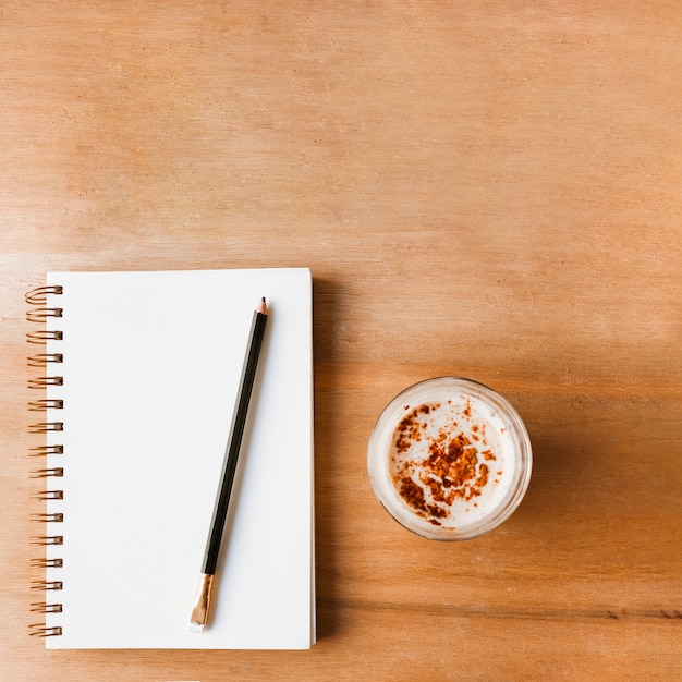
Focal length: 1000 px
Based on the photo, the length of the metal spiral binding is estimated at 19.4 centimeters.
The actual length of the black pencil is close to 18.5 centimeters.
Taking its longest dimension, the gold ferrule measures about 2.7 centimeters.
